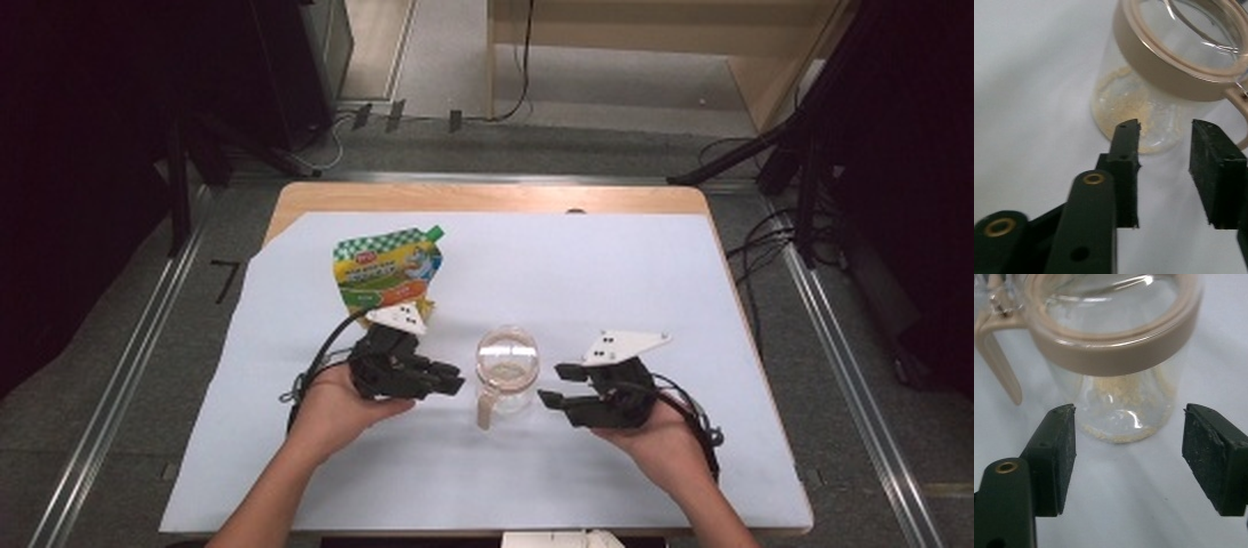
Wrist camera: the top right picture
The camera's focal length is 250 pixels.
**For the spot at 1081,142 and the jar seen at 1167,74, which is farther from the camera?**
the spot at 1081,142

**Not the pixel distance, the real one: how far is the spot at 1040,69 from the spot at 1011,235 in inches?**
~6.4 in

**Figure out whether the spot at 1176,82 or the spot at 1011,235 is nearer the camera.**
the spot at 1011,235

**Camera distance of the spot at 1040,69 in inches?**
~7.9 in

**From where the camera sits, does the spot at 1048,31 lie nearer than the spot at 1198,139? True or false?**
false

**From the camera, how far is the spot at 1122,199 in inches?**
~3.2 in

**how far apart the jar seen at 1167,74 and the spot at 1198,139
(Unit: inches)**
~1.5 in

